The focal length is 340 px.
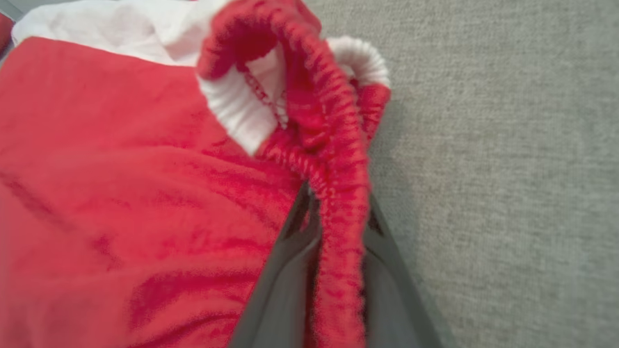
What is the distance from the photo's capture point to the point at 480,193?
90 mm

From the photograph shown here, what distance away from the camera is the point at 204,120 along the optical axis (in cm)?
12.8

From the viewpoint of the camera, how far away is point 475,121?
99mm

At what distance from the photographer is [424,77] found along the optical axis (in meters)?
0.11

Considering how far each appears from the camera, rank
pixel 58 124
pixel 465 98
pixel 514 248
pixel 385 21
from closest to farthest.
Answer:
pixel 514 248 < pixel 465 98 < pixel 385 21 < pixel 58 124

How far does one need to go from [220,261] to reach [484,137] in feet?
0.28

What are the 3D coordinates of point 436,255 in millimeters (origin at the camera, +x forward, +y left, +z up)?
(88, -33, -21)

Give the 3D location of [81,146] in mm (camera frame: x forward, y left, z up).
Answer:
(149, 98, 12)

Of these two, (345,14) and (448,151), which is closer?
(448,151)

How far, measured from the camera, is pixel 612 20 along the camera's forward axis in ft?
0.32

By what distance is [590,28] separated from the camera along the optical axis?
0.10 meters

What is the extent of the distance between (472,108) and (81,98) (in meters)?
0.17

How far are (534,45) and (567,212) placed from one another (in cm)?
5.6

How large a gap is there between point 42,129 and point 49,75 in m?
0.03

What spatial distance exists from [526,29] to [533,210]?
0.207 feet

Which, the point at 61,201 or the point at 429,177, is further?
the point at 61,201

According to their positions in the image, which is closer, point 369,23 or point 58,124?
point 369,23

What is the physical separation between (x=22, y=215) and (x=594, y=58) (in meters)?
0.21

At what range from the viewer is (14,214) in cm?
13.8

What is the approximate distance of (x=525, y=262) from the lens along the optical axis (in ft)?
0.26

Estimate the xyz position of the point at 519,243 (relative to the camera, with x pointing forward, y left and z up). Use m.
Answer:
(0.082, -0.051, -0.017)

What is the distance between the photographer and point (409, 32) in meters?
0.12

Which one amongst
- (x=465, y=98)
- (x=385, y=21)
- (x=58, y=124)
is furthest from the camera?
(x=58, y=124)
